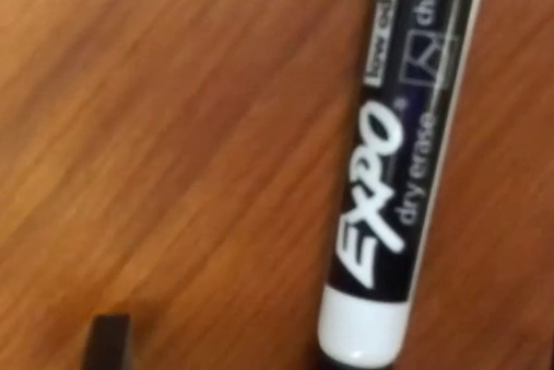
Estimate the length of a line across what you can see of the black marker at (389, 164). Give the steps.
Real size: about 1.7 cm
Edges: (348, 155), (440, 175)
Apparent size = sqrt((440 - 348)^2 + (175 - 155)^2) = 94 px
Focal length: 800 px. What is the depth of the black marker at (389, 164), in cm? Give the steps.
Depth = focal length * real size / apparent size = 800 * 1.7 / 94 = 14.5 cm
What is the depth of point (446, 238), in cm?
16.0
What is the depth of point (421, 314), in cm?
16.3
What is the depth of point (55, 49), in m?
0.144
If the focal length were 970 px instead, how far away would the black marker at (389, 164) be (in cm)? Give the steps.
Depth = focal length * real size / apparent size = 970 * 1.7 / 94 = 17.5 cm
